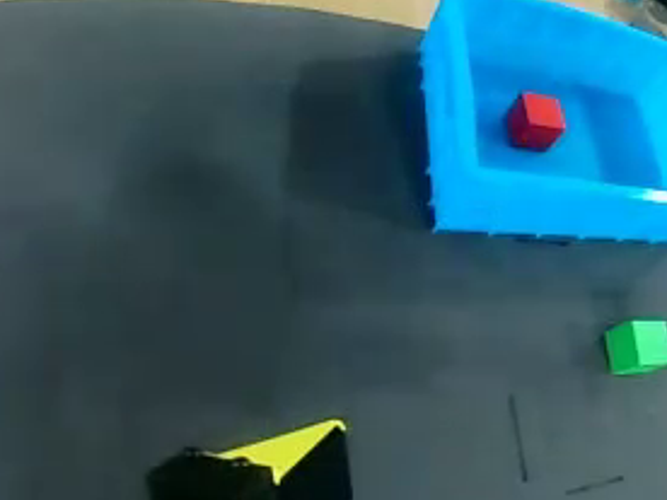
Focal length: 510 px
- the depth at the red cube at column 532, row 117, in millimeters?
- 312 mm
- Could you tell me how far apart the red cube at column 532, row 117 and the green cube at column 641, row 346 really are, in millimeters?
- 167 mm
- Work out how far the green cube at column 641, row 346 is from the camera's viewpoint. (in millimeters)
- 255 mm
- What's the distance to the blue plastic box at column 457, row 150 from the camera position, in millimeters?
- 252 mm
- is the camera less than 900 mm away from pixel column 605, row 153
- yep
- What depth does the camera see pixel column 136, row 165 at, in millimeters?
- 297 mm
